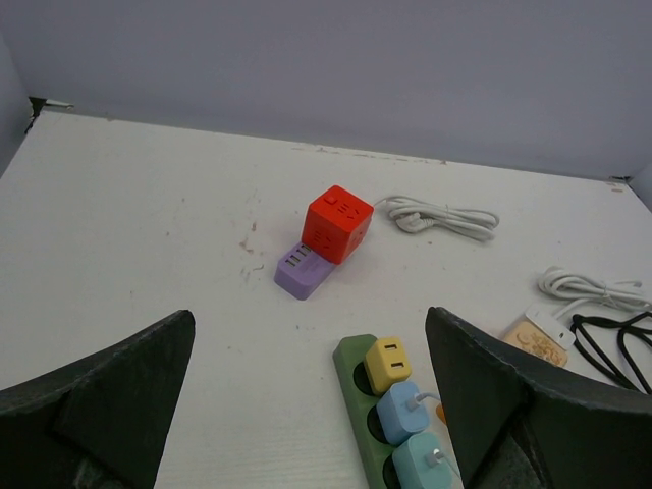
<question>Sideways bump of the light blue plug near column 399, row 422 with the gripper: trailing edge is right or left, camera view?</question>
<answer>left</answer>
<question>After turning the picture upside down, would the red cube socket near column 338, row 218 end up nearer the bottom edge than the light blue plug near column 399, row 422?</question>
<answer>yes</answer>
